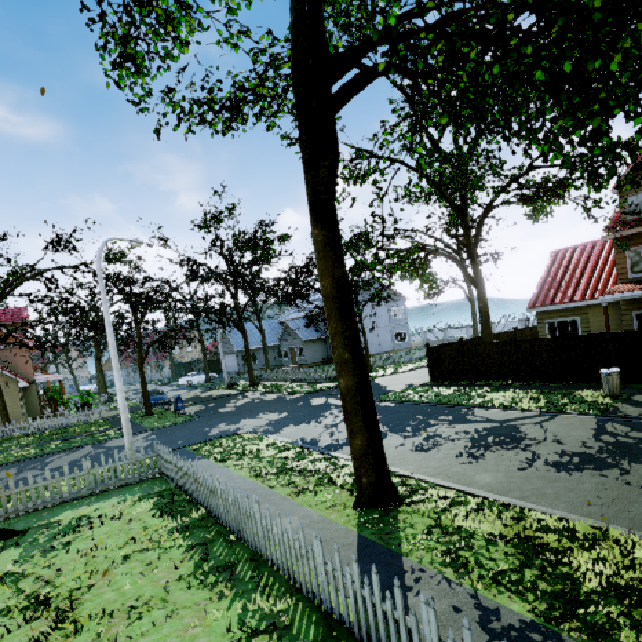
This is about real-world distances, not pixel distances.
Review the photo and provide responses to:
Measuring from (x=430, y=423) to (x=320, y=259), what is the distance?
9.08 meters

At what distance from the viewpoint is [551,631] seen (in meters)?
4.60

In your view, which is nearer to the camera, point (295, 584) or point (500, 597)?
point (500, 597)

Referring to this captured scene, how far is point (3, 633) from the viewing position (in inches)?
238

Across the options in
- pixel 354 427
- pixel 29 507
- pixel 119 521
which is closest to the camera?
pixel 354 427

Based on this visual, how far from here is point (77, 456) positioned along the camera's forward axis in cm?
1977

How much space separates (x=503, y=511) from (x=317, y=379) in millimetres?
28268

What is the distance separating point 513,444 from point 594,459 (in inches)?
90.3

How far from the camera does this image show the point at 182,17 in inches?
671

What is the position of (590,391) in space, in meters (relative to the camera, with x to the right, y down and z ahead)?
(9.95, 2.69, 15.75)

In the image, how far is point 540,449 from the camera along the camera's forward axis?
1104 centimetres

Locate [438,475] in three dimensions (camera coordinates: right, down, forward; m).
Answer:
(2.89, 3.83, 10.39)

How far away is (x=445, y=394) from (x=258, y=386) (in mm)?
21724

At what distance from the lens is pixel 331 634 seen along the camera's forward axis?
5.12 metres

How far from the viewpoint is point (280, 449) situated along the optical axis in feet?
49.1

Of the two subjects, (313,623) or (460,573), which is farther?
(460,573)

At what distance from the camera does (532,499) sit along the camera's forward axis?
327 inches

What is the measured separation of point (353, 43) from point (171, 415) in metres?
22.8

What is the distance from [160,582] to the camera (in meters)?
6.95

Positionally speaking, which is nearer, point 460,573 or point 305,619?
point 305,619

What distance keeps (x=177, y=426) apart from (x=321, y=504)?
1678 centimetres

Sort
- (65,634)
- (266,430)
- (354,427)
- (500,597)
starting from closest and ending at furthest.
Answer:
(500,597) → (65,634) → (354,427) → (266,430)

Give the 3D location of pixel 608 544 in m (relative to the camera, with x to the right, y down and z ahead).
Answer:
(4.23, 3.32, 6.08)
